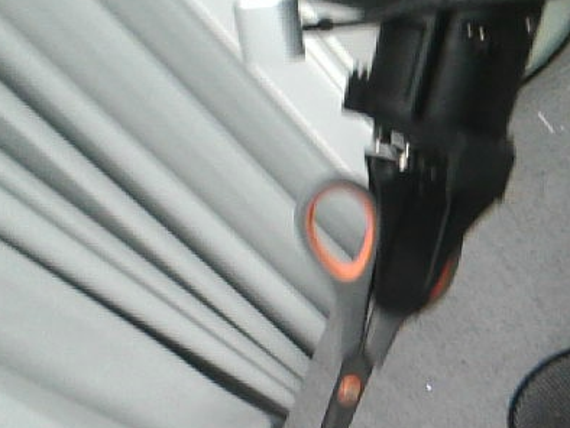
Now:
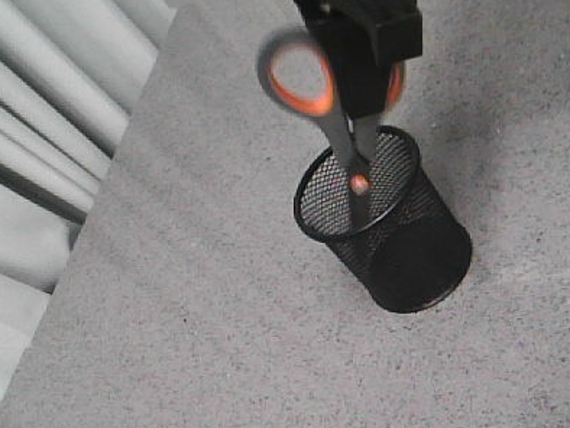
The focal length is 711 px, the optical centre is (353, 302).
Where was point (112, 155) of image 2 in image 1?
[311, 355]
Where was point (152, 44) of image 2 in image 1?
[349, 254]
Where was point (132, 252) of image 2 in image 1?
out of view
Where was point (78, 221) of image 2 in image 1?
[281, 417]
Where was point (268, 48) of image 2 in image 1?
moved
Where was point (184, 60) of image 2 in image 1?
hidden
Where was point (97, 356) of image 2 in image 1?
out of view
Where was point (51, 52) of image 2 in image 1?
[268, 269]
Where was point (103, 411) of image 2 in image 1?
out of view
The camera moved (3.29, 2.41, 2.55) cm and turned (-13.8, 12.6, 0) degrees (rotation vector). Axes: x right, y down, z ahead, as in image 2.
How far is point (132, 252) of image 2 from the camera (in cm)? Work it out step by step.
In image 1: out of view, so can't triangulate
Depth ≈ 70.2 cm
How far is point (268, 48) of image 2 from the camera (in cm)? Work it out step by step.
In image 1: it moved, so can't triangulate
Depth ≈ 36.8 cm
